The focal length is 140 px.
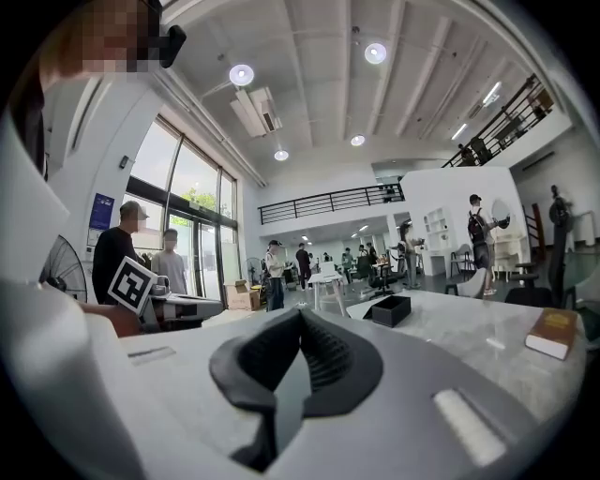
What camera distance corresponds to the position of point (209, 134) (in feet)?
9.936

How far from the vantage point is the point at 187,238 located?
2755 mm

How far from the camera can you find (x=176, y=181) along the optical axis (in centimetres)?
253.1

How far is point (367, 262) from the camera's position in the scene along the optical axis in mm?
3433

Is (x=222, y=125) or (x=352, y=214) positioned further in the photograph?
(x=352, y=214)

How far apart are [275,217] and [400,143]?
7153 millimetres

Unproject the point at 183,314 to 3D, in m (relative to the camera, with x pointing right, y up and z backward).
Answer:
(-0.187, -0.121, -0.171)

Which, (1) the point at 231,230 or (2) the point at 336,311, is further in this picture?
(1) the point at 231,230

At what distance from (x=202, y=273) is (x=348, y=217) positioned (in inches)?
201.93

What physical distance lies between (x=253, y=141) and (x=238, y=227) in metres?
3.568

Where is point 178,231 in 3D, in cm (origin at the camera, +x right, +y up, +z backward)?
(-265.9, 17.1, -252.5)

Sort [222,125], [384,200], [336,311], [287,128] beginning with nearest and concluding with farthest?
[336,311]
[222,125]
[287,128]
[384,200]

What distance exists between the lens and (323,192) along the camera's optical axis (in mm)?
5767

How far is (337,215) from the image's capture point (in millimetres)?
5399

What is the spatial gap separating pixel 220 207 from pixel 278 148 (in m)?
3.638

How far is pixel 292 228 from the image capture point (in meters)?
5.600

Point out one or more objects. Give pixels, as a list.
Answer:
- blue wall sign (104, 211)

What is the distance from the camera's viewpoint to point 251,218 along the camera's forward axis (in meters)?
5.355
